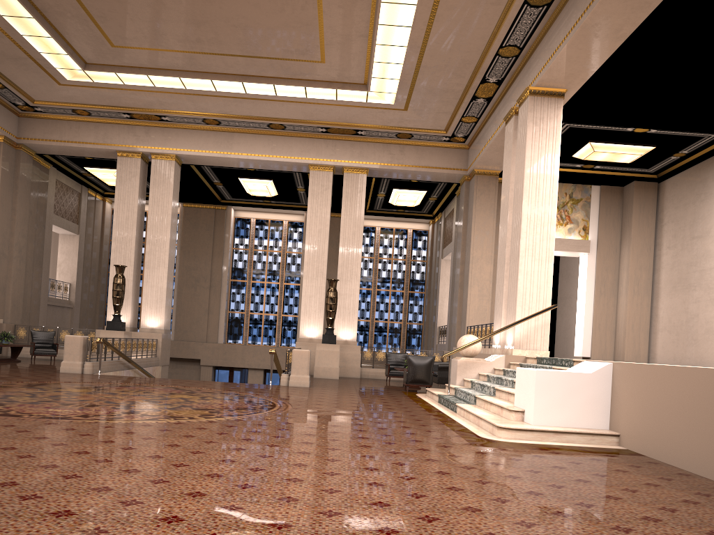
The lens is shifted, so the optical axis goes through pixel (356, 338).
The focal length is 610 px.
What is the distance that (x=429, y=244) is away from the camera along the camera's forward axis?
2588cm

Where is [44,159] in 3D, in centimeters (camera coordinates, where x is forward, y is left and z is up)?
(1993, 1015, 581)

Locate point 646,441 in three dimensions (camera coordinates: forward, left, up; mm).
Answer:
(6489, -3053, -1093)

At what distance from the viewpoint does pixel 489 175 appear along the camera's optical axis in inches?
711

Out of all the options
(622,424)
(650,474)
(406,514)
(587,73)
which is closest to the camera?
(406,514)

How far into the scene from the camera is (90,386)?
34.0 feet

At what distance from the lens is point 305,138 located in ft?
60.6

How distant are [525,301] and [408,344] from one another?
13848 millimetres

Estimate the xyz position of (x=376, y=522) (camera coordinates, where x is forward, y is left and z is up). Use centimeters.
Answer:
(340, -11, -102)

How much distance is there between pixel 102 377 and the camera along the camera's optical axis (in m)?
12.5

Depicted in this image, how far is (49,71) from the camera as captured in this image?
15.3 meters

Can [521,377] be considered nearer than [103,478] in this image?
No

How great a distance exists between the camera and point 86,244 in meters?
23.8

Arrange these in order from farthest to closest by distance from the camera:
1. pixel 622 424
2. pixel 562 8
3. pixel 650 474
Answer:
1. pixel 562 8
2. pixel 622 424
3. pixel 650 474

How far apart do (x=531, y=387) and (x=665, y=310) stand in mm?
12107

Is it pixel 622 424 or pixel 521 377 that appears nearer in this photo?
pixel 622 424

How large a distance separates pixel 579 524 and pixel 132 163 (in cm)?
1803

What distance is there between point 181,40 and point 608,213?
1305cm

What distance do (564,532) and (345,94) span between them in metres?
14.2

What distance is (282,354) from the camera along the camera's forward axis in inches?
980

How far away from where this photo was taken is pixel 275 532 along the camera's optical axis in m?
3.12

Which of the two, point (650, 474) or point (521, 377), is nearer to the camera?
point (650, 474)

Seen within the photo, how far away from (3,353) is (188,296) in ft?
26.9
